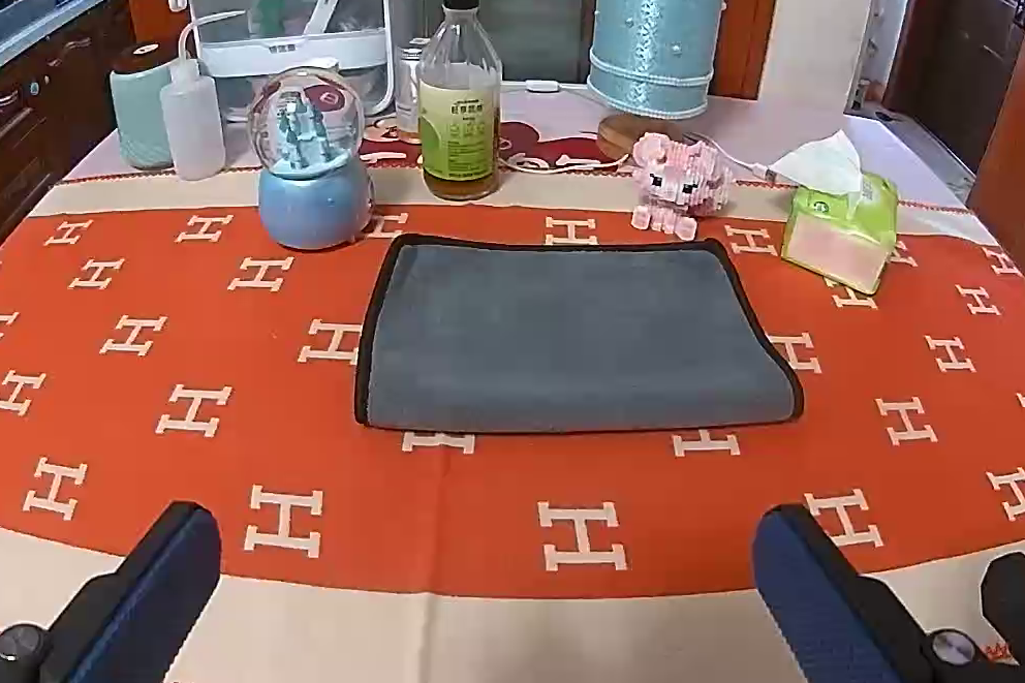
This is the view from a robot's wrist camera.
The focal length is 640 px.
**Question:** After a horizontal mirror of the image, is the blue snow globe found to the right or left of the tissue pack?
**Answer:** right

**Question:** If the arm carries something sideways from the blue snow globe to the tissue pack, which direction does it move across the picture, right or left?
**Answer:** right

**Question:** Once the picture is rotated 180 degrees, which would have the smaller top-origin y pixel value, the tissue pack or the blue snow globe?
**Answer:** the tissue pack

